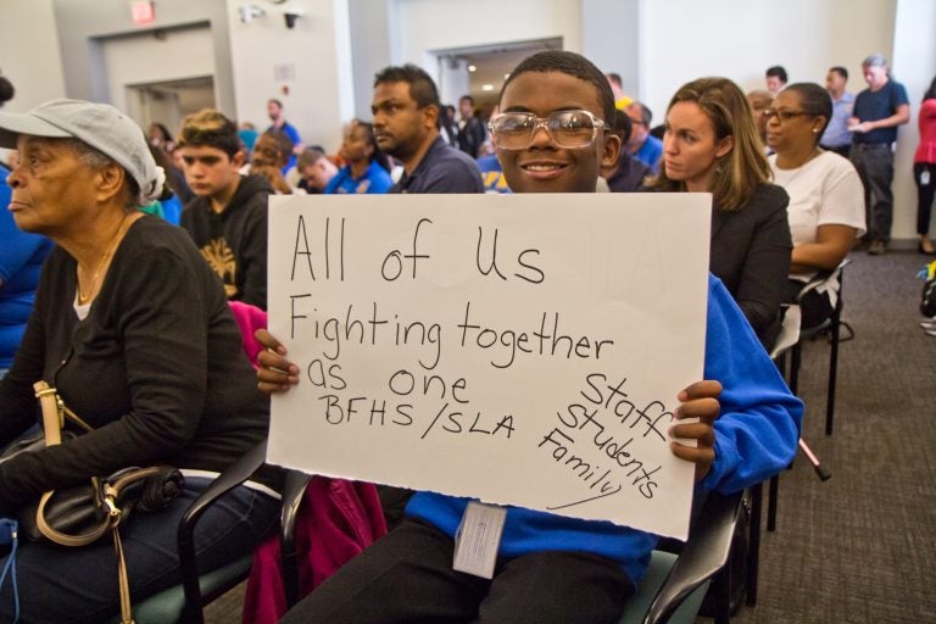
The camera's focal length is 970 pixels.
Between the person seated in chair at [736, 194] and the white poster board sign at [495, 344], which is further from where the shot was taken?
person seated in chair
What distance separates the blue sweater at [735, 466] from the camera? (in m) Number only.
1.33
